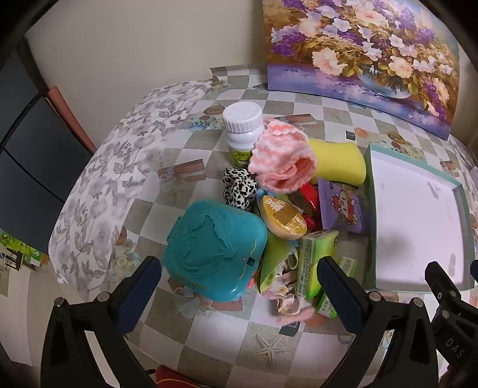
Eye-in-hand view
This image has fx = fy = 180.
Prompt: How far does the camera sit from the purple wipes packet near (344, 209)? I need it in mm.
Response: Its depth is about 205 millimetres.

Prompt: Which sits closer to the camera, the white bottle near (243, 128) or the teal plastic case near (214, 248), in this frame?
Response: The closer one is the teal plastic case.

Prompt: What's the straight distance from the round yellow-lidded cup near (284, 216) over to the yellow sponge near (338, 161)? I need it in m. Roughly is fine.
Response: 0.15 metres or so.

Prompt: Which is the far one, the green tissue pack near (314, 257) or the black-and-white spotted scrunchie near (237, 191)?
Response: The black-and-white spotted scrunchie, it's more distant.

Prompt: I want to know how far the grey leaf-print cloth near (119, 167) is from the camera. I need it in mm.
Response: Approximately 390 millimetres.

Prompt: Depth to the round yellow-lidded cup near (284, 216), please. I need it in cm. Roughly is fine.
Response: Roughly 18 centimetres from the viewpoint.

